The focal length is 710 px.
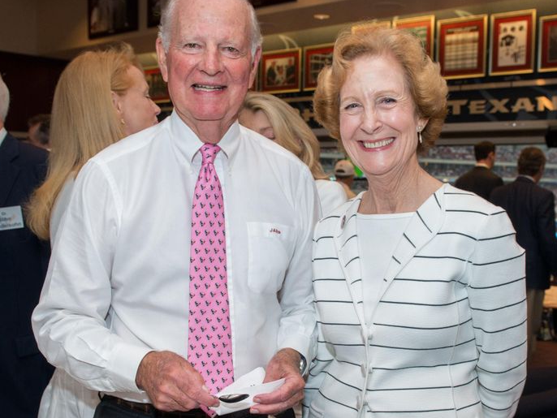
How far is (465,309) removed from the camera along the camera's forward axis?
153cm

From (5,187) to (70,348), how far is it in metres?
1.34

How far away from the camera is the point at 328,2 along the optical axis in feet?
19.8

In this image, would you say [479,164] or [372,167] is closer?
[372,167]

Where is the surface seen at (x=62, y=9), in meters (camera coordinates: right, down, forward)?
(-2.56, -2.36, 8.61)

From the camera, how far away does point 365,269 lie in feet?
5.23

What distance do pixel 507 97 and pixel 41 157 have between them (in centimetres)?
493

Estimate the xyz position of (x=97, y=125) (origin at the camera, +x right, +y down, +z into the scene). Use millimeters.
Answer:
(-585, -270, 2334)

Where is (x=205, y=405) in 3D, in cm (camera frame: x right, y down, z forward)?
(-14, 36, 130)

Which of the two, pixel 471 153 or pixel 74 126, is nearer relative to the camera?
pixel 74 126

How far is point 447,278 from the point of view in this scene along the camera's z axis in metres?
1.48

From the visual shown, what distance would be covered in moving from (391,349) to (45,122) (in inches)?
202

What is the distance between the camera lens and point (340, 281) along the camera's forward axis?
1.60 m

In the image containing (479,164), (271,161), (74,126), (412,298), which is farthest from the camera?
(479,164)

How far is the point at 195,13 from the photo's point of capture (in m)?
1.59

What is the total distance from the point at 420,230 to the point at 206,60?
23.5 inches

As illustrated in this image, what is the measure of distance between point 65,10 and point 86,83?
22.2ft

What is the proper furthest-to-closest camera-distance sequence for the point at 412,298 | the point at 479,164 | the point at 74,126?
the point at 479,164
the point at 74,126
the point at 412,298

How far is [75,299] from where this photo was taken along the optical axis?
1.55 metres

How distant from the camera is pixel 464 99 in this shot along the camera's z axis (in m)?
6.82

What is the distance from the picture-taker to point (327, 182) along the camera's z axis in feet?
10.2

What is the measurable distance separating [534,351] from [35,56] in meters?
6.76

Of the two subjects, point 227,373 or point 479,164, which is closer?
point 227,373
